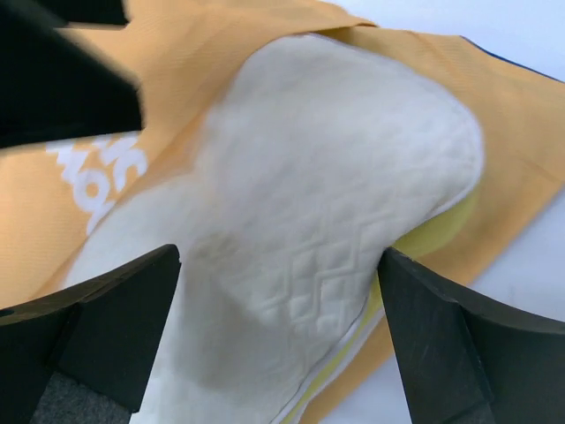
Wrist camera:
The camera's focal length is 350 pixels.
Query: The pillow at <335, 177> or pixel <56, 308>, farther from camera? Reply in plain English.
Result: The pillow at <335, 177> is the more distant one.
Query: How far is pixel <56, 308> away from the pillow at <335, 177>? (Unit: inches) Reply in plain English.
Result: Approximately 4.7 inches.
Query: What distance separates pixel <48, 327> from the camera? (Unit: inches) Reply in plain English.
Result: Close to 2.8 inches.
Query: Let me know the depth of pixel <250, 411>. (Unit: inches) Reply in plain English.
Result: Close to 6.1 inches.
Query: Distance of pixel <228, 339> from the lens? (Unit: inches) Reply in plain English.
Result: Roughly 6.2 inches.
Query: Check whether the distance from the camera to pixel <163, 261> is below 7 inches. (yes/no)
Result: Yes.
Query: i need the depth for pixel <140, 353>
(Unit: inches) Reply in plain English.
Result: Roughly 4.4 inches.
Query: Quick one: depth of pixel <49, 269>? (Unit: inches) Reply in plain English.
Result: Looks like 7.9 inches.
